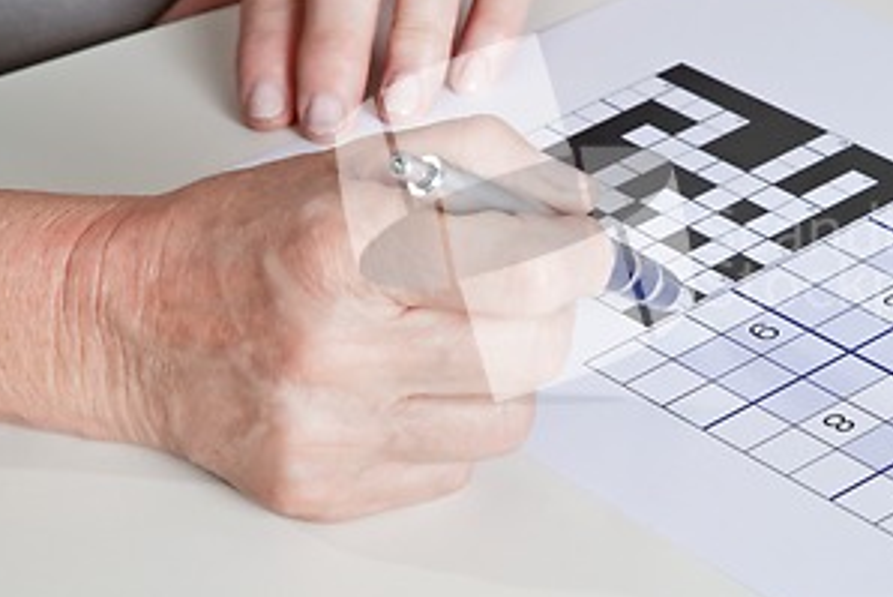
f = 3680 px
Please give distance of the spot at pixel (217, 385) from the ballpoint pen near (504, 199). About 3.4 inches
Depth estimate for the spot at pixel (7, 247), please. About 37.0 inches
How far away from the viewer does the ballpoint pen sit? About 34.7 inches
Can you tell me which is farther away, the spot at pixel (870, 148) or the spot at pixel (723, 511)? The spot at pixel (870, 148)
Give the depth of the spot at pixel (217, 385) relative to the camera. About 35.5 inches
